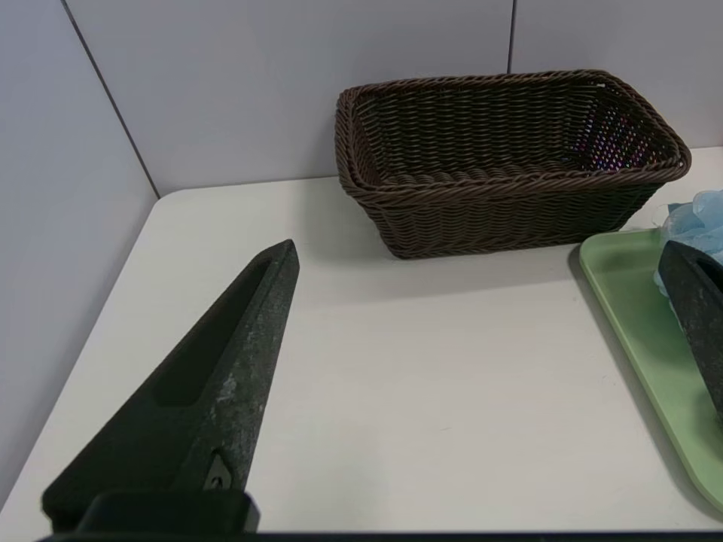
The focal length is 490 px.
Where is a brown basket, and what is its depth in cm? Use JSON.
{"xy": [495, 162], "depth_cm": 56.5}
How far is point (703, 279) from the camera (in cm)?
10.1
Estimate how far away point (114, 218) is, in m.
0.475
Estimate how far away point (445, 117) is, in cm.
52.6
